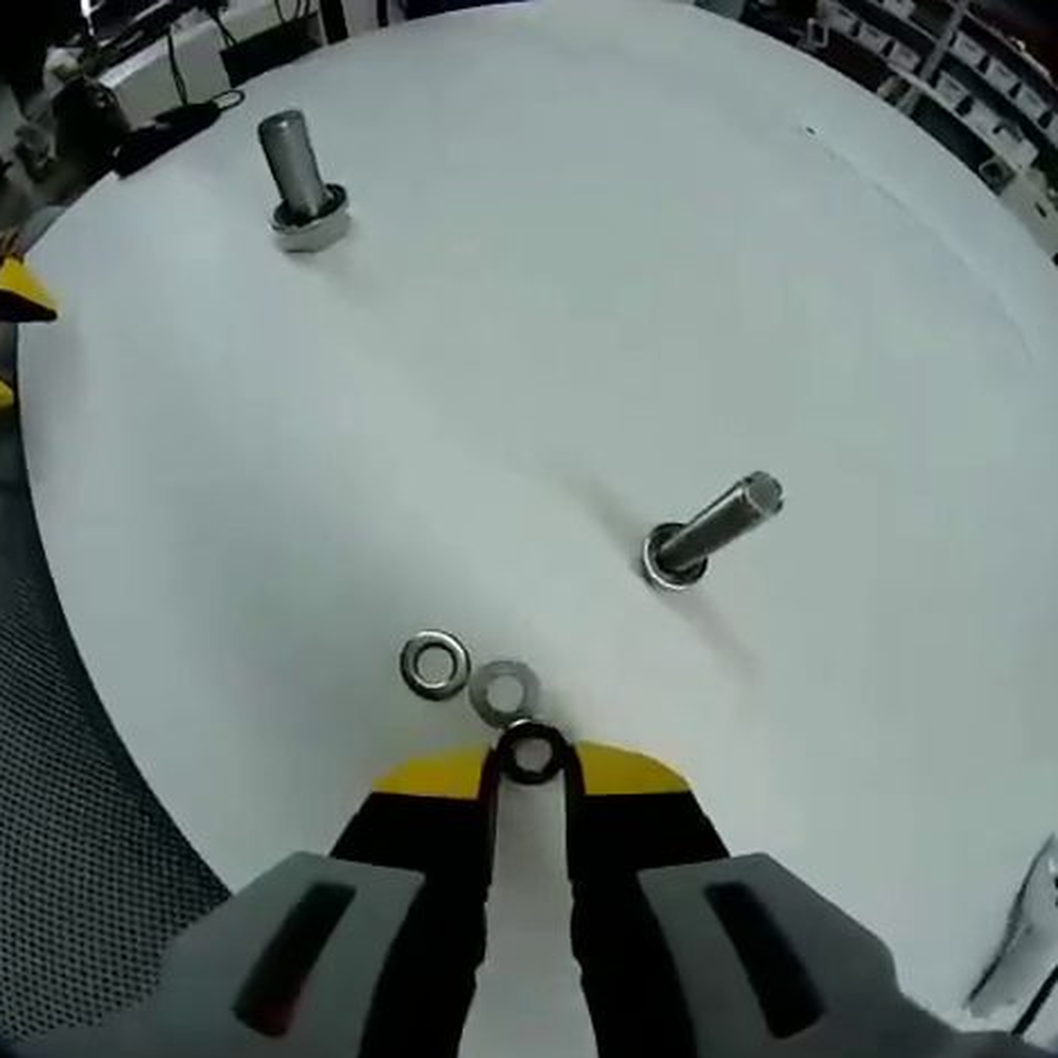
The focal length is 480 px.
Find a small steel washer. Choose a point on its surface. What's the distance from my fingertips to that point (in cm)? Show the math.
Where the fingertips would meet: pixel (546, 732), depth ~ 12.8 cm
Small steel washer: pixel (427, 641), depth ~ 13.1 cm
Forward = object depth - fingertip depth = 13.1 - 12.8 = 0.3 cm
Right of the fingertips ~ -3.4 cm
Down from the fingertips ~ -2.6 cm
Total distance = sqrt(forward**2 + right**2 + down**2) = sqrt(0.3**2 + (-3.4)**2 + (-2.6)**2) = 4.3 cm
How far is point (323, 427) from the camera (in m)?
0.15
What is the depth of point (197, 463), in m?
0.15
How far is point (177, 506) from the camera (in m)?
0.14
